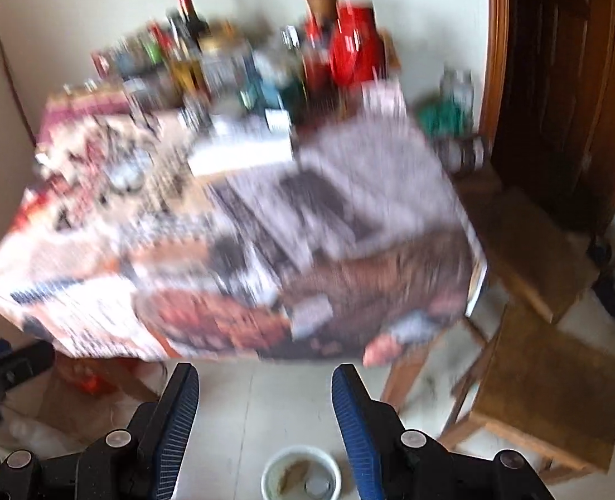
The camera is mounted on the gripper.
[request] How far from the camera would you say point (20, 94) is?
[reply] The depth is 75.5 cm.
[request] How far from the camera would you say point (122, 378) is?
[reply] The depth is 67.4 cm.
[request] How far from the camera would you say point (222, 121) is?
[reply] The depth is 57.6 cm.
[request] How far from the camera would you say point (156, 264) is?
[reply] The depth is 36.2 cm.
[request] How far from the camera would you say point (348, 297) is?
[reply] The depth is 34.6 cm.
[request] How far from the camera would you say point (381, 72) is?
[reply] The depth is 54.6 cm.
